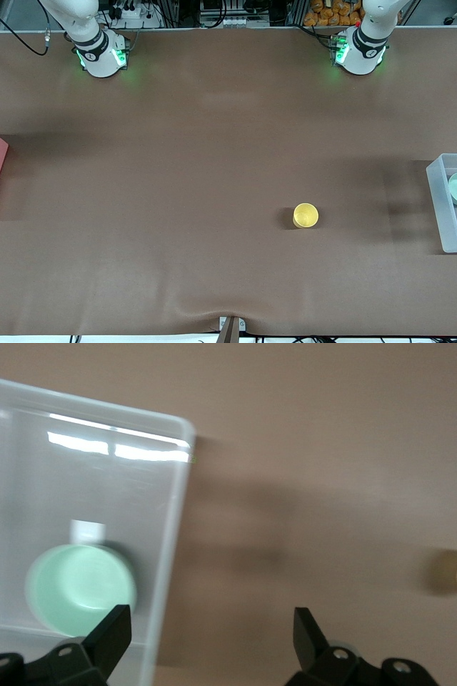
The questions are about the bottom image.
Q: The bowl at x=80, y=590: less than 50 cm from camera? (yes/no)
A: yes
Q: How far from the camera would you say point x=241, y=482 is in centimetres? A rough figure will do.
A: around 37 cm
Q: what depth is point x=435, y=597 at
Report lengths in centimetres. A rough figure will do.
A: around 42 cm
